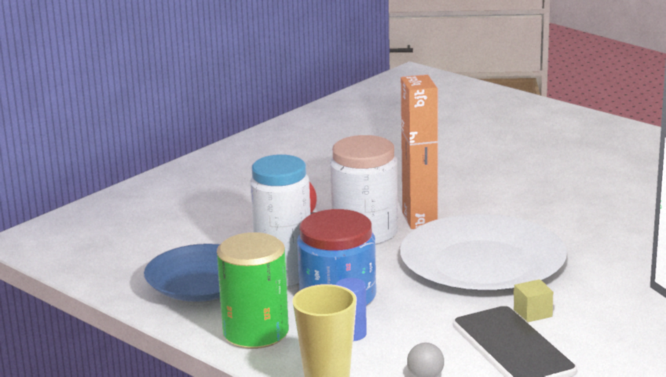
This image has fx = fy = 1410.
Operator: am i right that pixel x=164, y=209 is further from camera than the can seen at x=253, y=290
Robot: yes
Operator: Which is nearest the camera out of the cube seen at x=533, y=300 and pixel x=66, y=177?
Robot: the cube seen at x=533, y=300
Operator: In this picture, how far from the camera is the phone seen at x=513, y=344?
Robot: about 1.52 metres
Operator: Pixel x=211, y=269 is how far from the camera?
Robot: about 1.71 metres
